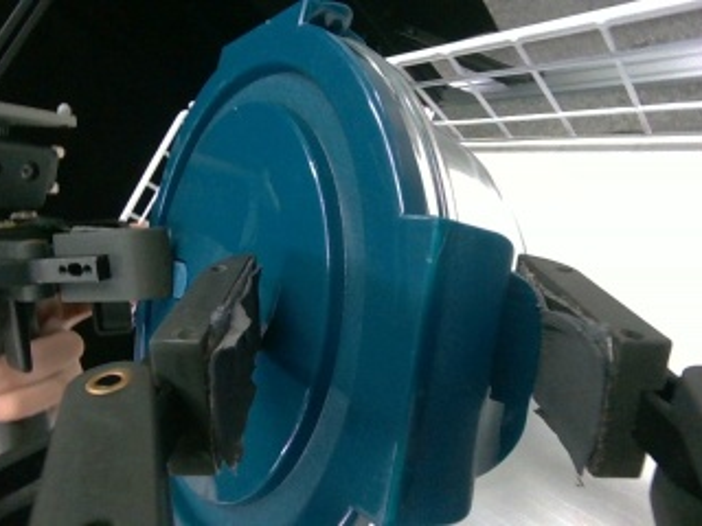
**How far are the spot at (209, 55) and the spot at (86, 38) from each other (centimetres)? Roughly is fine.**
~29 cm

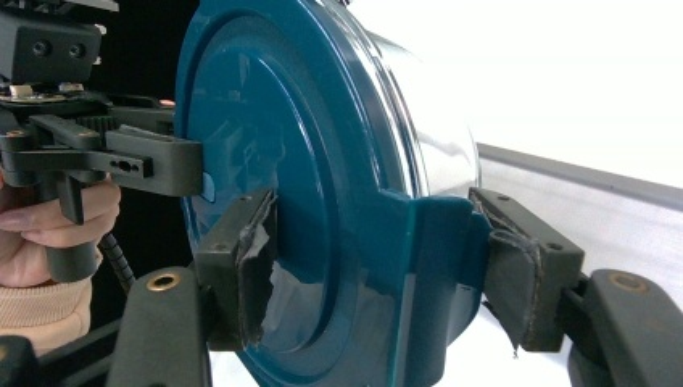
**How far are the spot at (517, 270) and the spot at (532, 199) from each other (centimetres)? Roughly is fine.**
~32 cm

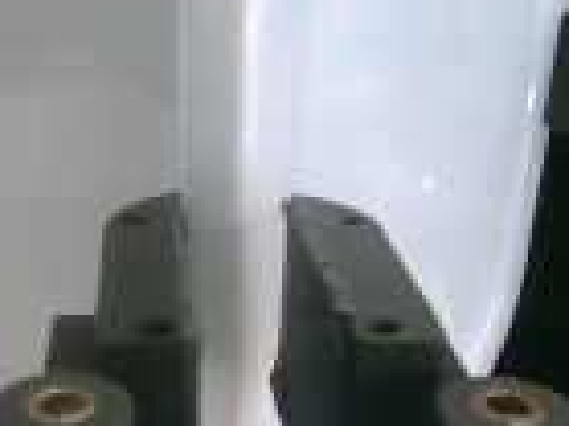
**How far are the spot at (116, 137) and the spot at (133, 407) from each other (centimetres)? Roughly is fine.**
~6 cm

